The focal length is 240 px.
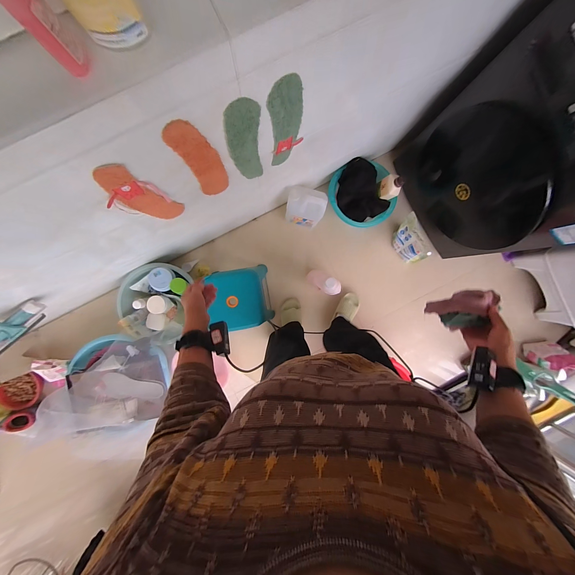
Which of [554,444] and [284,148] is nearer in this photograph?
[284,148]

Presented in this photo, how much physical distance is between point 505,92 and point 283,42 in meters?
0.687

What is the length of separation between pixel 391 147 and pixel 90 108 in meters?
1.202

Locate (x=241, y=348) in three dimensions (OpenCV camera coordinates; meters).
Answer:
(-0.233, 0.311, 1.236)

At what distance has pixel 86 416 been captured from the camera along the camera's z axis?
1.055m

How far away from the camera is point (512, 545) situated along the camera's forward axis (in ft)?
0.468

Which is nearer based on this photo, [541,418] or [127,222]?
[127,222]

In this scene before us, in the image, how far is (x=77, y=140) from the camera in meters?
0.382

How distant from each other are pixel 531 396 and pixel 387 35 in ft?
5.102

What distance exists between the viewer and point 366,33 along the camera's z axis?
18.68 inches

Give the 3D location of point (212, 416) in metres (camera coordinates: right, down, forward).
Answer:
(-0.111, 0.193, 0.361)

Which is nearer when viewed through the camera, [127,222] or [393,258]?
[127,222]

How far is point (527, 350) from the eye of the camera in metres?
1.350

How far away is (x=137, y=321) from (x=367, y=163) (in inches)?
52.28

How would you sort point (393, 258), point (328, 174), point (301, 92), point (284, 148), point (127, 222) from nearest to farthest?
point (301, 92), point (284, 148), point (127, 222), point (328, 174), point (393, 258)

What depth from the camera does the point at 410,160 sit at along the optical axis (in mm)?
1110

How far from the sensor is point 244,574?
138 mm

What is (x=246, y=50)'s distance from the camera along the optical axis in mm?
386

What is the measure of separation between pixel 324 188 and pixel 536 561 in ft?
4.120

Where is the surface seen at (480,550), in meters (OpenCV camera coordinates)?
(0.111, 0.151, 0.139)

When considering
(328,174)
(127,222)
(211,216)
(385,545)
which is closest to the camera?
(385,545)

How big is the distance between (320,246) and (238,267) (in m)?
0.451

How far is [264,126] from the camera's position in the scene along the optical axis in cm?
58.6
